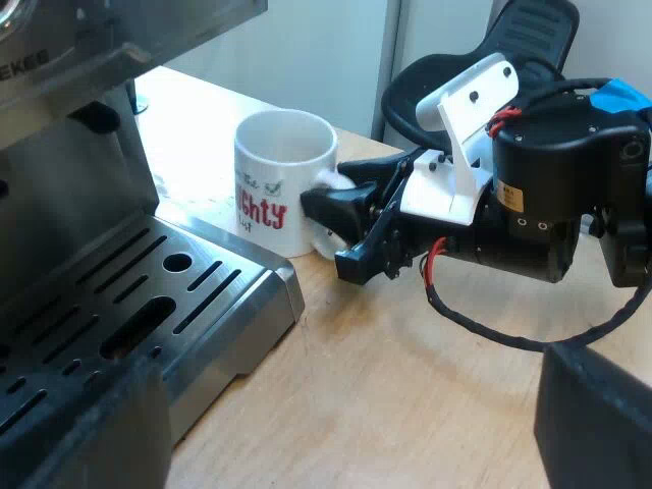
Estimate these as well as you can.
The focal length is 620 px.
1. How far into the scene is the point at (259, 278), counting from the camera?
16.1 inches
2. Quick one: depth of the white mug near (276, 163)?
17.5 inches
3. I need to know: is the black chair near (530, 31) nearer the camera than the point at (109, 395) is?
no
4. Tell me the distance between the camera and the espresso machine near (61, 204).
15.2 inches
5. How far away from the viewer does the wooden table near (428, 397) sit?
16.5 inches
